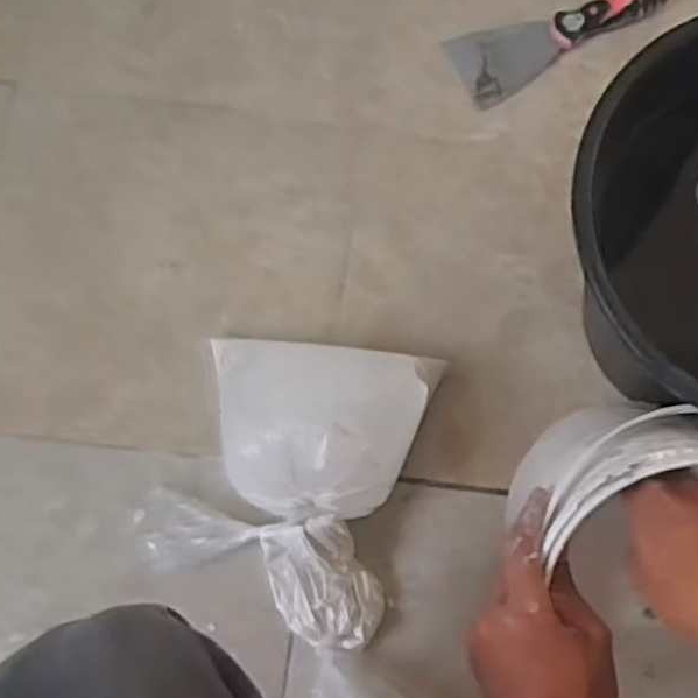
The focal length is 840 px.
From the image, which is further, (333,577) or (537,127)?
(537,127)

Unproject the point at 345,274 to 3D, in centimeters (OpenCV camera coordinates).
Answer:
(-0.2, -5.9, 70.7)

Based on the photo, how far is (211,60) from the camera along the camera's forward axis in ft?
2.511

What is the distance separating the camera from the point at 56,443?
673 mm

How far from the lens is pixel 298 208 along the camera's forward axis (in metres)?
0.727

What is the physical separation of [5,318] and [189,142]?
0.208 m

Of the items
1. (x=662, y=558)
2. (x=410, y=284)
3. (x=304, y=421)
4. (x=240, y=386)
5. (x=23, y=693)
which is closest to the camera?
(x=23, y=693)

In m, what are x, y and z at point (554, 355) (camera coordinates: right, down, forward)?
(0.164, 0.006, 0.666)

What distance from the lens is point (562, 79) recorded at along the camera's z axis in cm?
74.6

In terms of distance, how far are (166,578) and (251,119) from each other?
1.272 ft

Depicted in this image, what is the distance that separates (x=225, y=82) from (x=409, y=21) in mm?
167

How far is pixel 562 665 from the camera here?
407 millimetres

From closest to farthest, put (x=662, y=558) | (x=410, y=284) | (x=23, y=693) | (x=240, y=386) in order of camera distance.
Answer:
1. (x=23, y=693)
2. (x=662, y=558)
3. (x=240, y=386)
4. (x=410, y=284)

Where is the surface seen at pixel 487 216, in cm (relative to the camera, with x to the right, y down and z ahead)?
(11.8, -11.0, 72.3)

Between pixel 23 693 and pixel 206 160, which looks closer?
pixel 23 693

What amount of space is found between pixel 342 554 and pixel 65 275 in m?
0.319

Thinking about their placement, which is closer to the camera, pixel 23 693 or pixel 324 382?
pixel 23 693

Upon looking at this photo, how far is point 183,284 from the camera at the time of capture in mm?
702

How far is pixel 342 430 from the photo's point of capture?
0.565 m

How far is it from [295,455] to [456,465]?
0.152m

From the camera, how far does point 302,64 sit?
0.763 m

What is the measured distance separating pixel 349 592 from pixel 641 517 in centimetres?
24.6

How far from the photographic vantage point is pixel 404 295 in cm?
69.2
